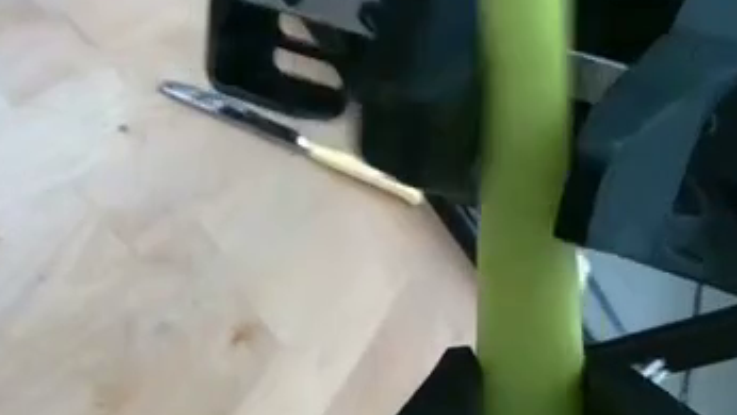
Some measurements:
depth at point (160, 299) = 37.3 cm.
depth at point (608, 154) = 9.0 cm.
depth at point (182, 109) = 42.7 cm.
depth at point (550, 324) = 9.0 cm.
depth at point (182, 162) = 41.4 cm.
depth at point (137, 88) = 41.2 cm.
